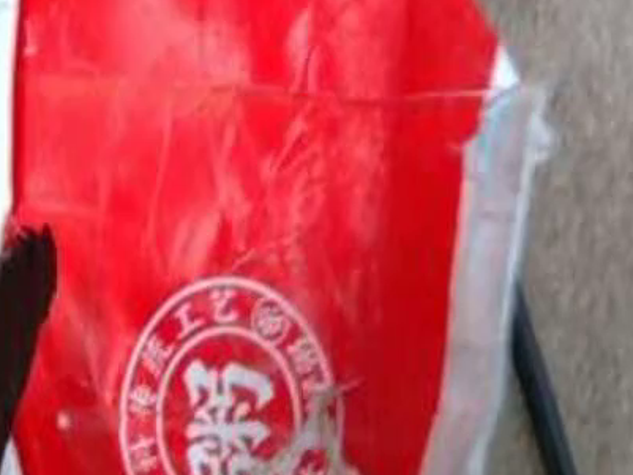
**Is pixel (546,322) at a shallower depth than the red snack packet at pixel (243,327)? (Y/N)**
N

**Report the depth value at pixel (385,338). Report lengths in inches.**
about 5.8 inches

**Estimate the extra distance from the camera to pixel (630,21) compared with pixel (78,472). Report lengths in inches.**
about 1.3 inches

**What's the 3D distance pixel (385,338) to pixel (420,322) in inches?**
about 0.3 inches

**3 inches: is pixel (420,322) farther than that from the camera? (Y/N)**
Y

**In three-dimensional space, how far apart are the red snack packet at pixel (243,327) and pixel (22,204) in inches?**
about 1.9 inches

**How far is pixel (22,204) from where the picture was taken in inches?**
about 5.9 inches

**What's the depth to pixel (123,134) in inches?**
about 5.8 inches

